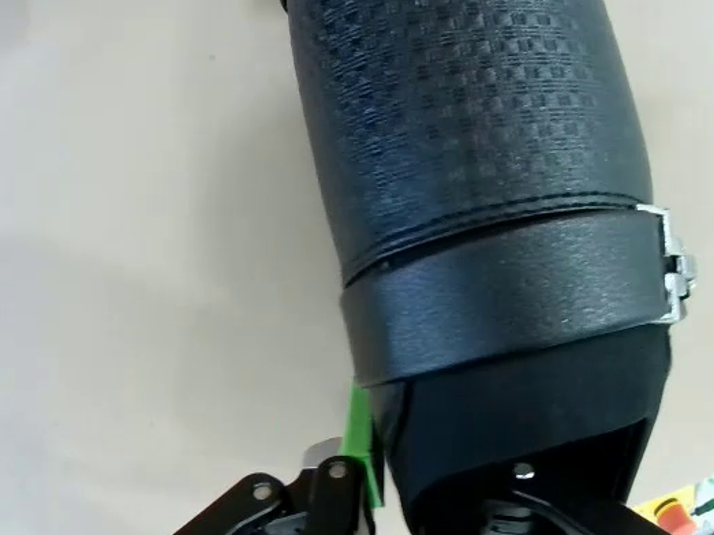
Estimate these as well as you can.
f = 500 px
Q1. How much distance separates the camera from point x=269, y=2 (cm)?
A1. I'd say 13.0 centimeters.

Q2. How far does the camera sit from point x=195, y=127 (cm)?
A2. I'd say 14.7 centimeters.

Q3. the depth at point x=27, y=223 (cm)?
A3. Approximately 15.6 centimeters.

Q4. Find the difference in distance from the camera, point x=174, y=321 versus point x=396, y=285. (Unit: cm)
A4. By about 8.9 centimeters.

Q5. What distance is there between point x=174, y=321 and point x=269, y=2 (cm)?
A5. Roughly 11.7 centimeters in a straight line.

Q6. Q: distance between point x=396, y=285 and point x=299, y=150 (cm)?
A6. 7.9 centimeters

